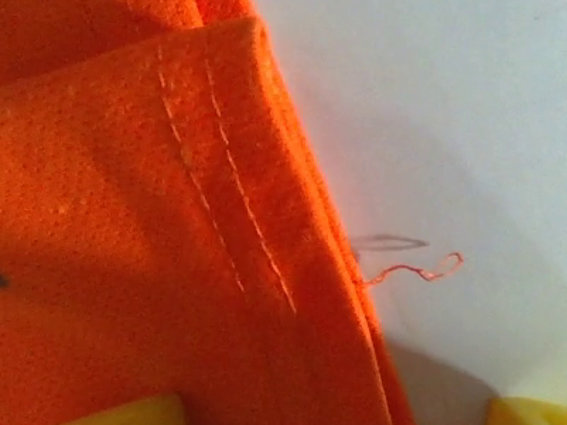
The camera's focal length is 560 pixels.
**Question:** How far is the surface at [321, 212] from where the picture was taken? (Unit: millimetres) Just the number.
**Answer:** 78

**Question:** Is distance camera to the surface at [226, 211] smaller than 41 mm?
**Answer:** no

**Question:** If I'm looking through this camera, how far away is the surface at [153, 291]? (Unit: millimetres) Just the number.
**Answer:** 82

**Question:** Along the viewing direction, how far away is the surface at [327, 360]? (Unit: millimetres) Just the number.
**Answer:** 81

